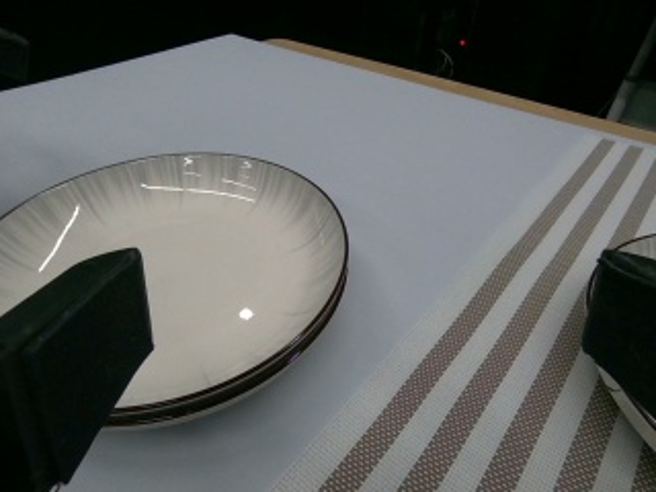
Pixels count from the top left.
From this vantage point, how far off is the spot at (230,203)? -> It's roughly 27.4 centimeters from the lens.
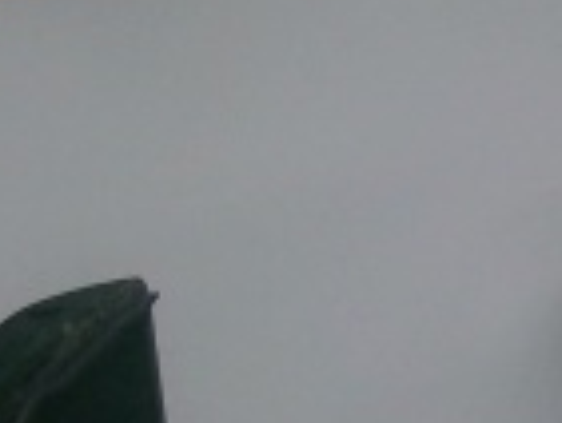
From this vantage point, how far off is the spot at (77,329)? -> It's roughly 7.9 centimeters from the lens.
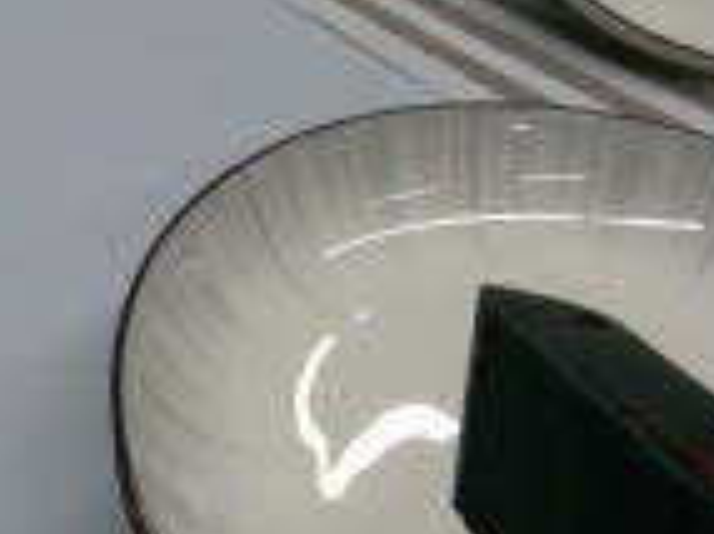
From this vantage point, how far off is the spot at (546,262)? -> It's roughly 26.6 centimeters from the lens.
